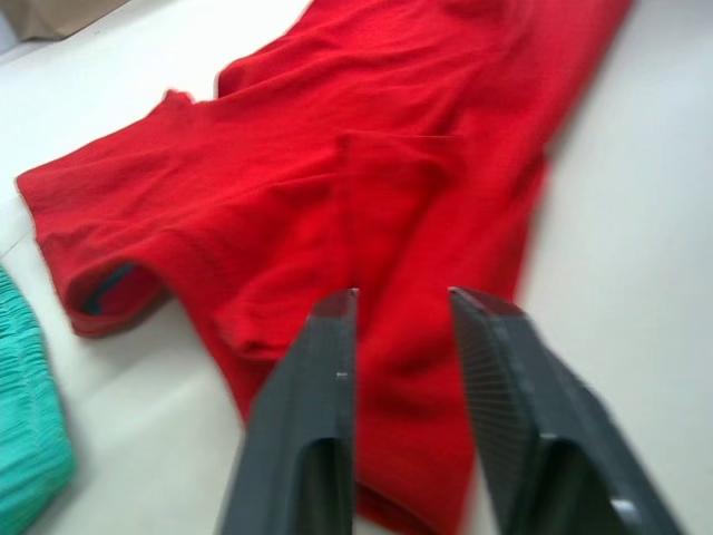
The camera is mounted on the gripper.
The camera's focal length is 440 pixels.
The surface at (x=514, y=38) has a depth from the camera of 26.5 centimeters.
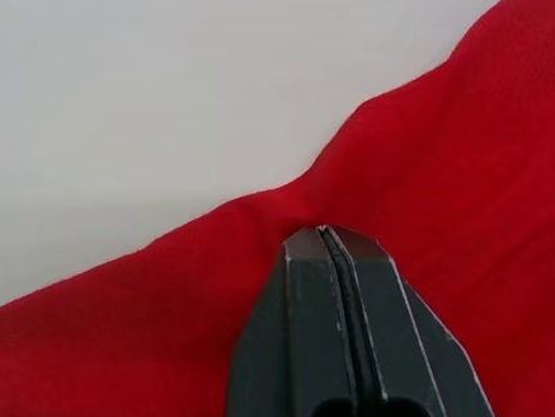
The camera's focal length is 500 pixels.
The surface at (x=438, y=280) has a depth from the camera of 9.3 centimeters.
